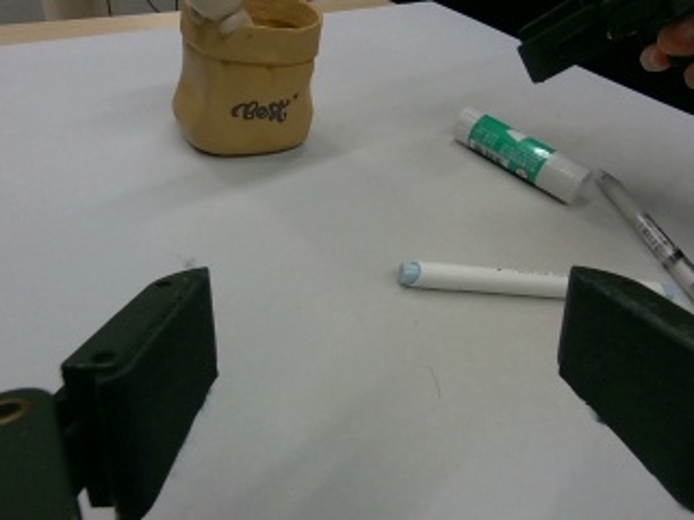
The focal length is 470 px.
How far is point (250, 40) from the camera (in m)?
0.237
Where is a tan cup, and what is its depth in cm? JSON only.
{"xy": [241, 100], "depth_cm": 25.6}
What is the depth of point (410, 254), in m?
0.246
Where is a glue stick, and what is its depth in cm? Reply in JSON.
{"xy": [506, 146], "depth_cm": 31.4}
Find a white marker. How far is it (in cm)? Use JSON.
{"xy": [426, 276], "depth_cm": 22.1}
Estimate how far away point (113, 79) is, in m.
0.332
